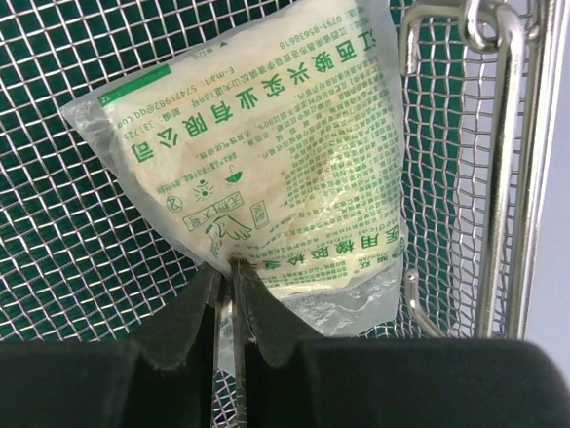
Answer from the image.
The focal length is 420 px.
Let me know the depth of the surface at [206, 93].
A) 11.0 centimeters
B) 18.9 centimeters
A
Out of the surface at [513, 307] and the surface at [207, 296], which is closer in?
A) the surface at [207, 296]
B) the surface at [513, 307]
A
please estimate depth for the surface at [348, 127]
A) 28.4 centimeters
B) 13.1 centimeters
B
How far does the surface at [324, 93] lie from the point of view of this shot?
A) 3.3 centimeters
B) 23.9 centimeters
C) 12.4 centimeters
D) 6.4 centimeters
C
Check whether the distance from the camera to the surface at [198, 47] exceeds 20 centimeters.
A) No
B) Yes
A
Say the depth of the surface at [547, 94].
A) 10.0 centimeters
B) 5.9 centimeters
A
